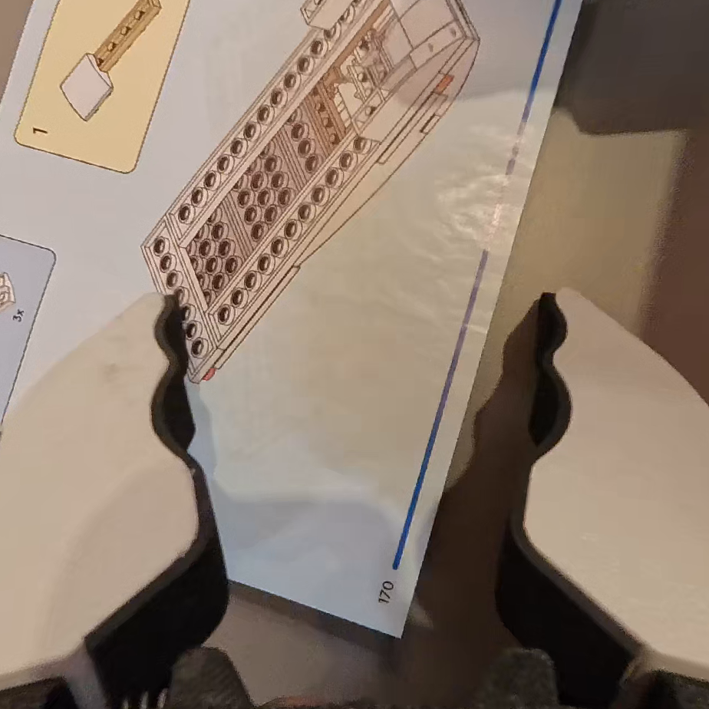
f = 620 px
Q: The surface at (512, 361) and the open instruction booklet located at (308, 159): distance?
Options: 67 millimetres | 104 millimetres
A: 67 millimetres
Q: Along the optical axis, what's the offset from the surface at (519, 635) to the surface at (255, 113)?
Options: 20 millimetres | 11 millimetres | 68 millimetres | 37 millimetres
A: 68 millimetres
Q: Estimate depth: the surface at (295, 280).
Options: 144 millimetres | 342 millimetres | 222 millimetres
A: 144 millimetres
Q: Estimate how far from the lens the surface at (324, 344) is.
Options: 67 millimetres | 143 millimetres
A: 143 millimetres
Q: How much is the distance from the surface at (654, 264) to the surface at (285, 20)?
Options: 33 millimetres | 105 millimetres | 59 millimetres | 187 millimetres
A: 105 millimetres
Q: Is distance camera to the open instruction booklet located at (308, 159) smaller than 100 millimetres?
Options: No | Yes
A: No
